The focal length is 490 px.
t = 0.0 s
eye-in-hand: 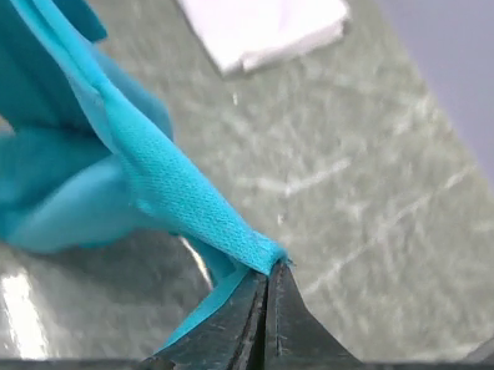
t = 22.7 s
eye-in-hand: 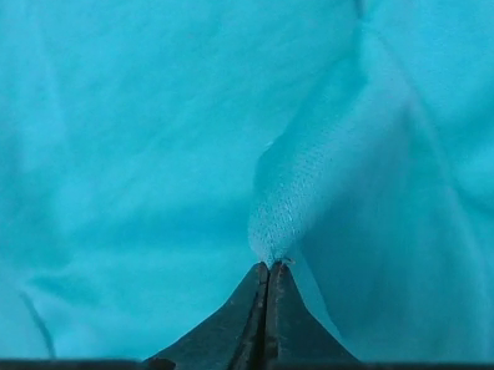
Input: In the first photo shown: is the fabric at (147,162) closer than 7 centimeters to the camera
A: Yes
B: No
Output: B
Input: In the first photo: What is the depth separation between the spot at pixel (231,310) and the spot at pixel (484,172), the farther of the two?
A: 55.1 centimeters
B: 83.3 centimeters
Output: A
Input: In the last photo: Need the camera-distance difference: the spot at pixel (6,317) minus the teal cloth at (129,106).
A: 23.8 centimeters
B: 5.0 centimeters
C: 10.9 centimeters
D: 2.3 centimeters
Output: B
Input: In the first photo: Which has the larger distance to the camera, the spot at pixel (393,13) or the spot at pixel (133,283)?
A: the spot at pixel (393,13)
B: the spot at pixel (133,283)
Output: A
